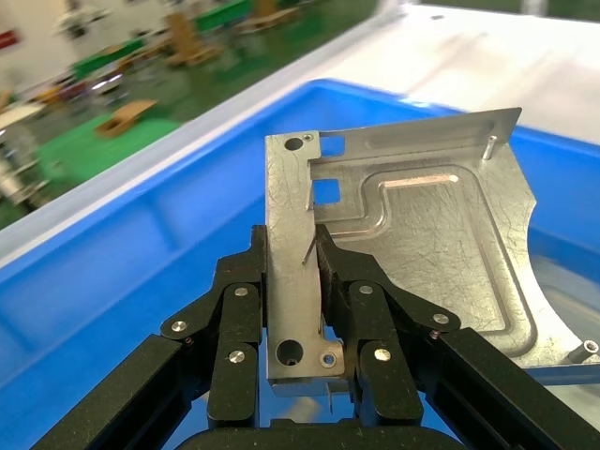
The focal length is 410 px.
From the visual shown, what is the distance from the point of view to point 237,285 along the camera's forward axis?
12.2cm

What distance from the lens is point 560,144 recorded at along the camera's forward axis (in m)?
0.27

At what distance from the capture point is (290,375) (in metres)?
0.13

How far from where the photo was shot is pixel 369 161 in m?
0.20

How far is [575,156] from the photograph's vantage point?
0.883ft

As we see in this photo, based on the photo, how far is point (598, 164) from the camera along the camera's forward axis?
0.861 ft

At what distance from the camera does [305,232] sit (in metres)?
0.16

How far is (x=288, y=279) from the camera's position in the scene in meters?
0.15
